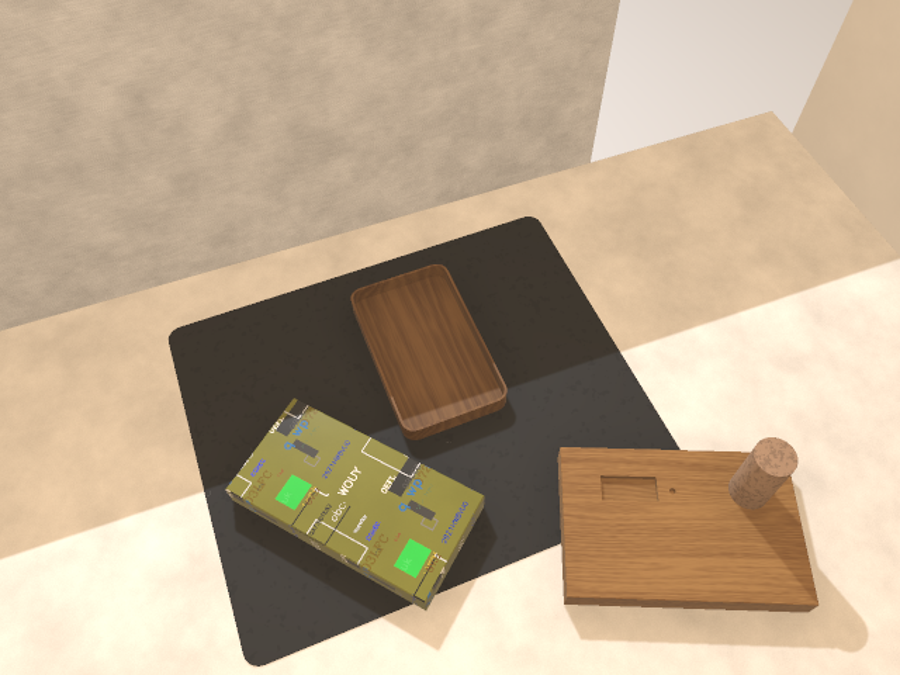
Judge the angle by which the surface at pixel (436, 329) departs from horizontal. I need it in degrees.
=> 0 deg.
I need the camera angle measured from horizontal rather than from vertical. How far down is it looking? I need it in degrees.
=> 57 deg.
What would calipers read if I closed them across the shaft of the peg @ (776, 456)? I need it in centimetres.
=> 2.9 centimetres.
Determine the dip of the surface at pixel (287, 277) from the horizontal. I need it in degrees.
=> 0 deg.
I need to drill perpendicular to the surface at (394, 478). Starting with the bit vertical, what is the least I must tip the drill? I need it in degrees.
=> 0 deg.
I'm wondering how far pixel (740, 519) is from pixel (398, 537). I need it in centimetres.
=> 25.2 centimetres.
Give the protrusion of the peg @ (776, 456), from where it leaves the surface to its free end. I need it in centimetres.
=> 6.2 centimetres.
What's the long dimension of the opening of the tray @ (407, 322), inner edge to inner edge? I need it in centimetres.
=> 14.9 centimetres.
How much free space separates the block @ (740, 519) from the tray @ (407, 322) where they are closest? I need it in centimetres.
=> 6.2 centimetres.
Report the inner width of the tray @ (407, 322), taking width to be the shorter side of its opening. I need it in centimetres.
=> 8.8 centimetres.
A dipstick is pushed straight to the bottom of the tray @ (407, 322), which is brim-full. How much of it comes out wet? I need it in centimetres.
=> 1.5 centimetres.
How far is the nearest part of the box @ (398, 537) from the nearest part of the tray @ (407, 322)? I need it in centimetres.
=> 2.2 centimetres.
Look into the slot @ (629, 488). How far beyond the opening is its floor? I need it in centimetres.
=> 0.5 centimetres.
